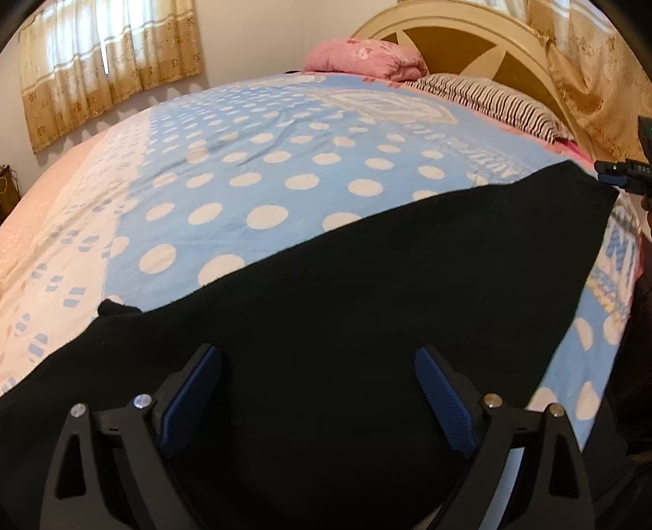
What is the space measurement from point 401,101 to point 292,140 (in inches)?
16.85

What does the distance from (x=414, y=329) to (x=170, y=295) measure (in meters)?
0.143

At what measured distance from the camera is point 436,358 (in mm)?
90

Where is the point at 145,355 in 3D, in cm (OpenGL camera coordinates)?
(-8.7, -4.3, -9.7)

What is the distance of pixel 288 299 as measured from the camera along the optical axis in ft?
0.409

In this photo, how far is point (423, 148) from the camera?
12.03 inches

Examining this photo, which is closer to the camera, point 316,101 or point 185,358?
point 185,358

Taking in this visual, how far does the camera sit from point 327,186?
22.4cm

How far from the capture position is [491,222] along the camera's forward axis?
0.577ft

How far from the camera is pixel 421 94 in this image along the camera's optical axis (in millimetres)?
665

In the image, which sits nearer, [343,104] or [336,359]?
[336,359]

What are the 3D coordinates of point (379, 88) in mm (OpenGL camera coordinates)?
(176, 568, -677)

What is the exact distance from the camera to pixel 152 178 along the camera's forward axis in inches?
10.20

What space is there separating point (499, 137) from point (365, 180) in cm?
40.3

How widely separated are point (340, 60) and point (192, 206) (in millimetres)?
1187

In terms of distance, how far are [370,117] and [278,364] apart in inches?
17.30

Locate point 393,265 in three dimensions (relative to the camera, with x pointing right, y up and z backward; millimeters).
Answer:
(38, 0, -144)

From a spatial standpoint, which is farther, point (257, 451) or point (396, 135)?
point (396, 135)

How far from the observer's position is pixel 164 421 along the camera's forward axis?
0.177 feet

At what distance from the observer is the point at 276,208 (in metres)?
0.200

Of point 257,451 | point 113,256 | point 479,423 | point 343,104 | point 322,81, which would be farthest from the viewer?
point 322,81

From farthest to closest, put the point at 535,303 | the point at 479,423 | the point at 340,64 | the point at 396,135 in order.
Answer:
the point at 340,64 > the point at 396,135 > the point at 535,303 > the point at 479,423

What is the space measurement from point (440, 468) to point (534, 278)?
138 mm
